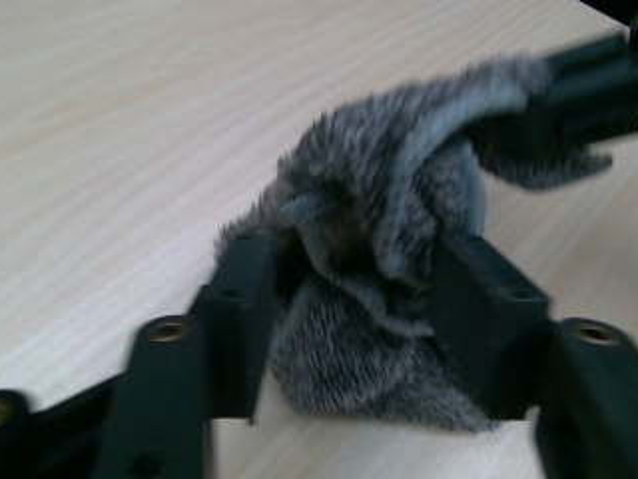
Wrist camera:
(1) Give me the range from the camera to the spot at pixel x=605, y=292. No need to be exact. Tell me briefly.
Solution: Estimated at 21 cm.
(2) Give me the range from the camera to the spot at pixel x=166, y=56. No need to be exact. Tell me briefly.
Solution: Estimated at 27 cm.
(3) Give me the range from the camera to the spot at pixel x=198, y=170. No need to be exact. Tell me briefly.
Solution: Estimated at 22 cm.
(4) Give me the range from the camera to the spot at pixel x=635, y=244. No need to be exact. Tell me briefly.
Solution: Estimated at 23 cm.
(5) Give me the range from the camera to the spot at pixel x=625, y=62. No need to be exact. Tell me briefly.
Solution: Estimated at 12 cm.
(6) Give me the range from the camera to the spot at pixel x=395, y=338. No need to be exact. Tell me briefly.
Solution: Estimated at 15 cm.
